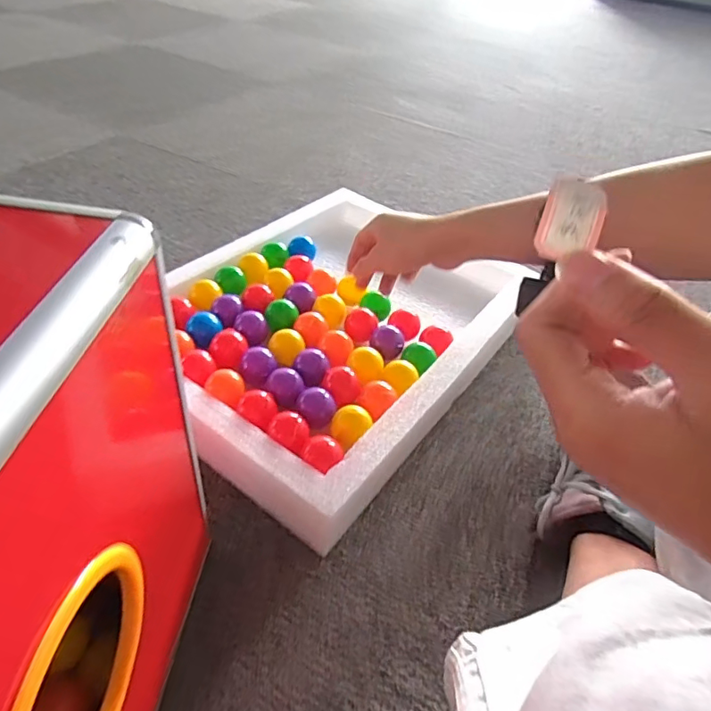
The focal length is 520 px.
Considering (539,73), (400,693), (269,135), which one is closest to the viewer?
(400,693)

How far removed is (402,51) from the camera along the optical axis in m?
1.61

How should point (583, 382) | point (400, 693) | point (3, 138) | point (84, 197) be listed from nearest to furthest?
point (583, 382)
point (400, 693)
point (84, 197)
point (3, 138)

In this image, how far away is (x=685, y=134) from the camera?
1.32m

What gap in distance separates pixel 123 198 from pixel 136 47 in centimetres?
85.6

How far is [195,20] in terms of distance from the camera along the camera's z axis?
5.731 feet

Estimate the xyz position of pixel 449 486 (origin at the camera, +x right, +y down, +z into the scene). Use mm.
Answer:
(87, 122, 495)

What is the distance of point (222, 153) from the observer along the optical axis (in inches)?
37.53

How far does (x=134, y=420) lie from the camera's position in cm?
43.9

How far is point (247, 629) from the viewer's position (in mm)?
391

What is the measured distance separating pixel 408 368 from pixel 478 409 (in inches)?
4.23

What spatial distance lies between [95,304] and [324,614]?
0.31 metres

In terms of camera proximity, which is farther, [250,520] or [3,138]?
[3,138]

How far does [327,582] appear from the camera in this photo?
0.42 meters

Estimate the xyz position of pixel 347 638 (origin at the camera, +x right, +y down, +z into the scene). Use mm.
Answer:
(-6, 207, 392)

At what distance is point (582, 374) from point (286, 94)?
128.3 centimetres

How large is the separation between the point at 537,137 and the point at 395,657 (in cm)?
117.4

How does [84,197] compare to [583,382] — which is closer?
[583,382]

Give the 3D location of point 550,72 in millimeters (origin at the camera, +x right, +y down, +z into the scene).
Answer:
(621, -900, 1632)

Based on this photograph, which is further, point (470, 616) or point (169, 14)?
point (169, 14)

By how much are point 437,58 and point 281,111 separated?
2.553 ft

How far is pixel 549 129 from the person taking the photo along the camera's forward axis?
1.25 m

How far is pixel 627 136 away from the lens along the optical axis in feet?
4.12
